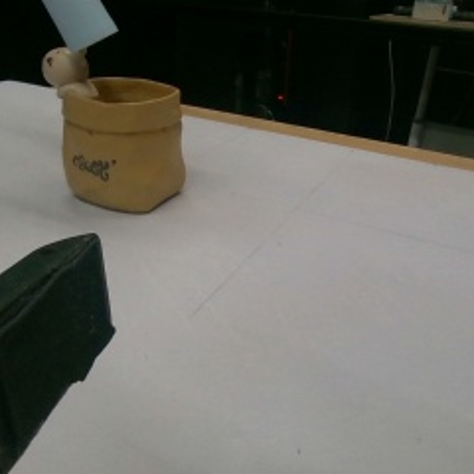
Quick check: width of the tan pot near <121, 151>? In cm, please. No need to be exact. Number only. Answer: 8
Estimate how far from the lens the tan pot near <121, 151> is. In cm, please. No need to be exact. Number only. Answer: 27
